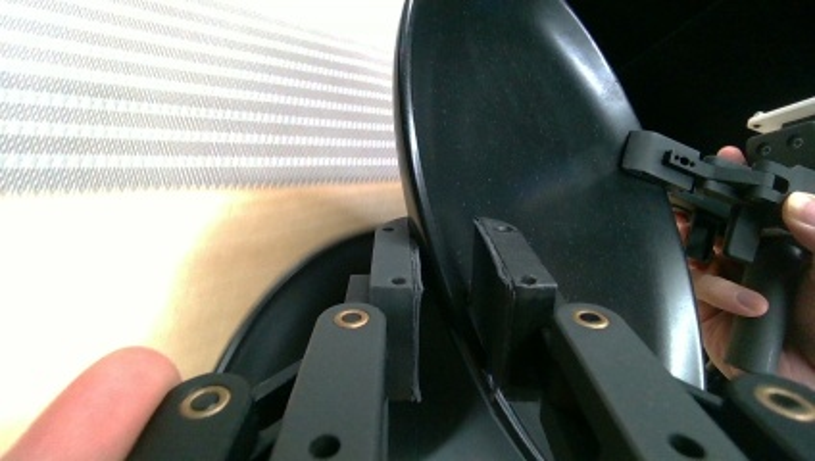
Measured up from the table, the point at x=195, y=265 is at 0.000 meters.
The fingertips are 0.093 meters off the table.
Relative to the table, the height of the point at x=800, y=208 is 0.162 meters.
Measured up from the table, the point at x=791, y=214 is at 0.157 meters.
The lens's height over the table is 0.163 meters.
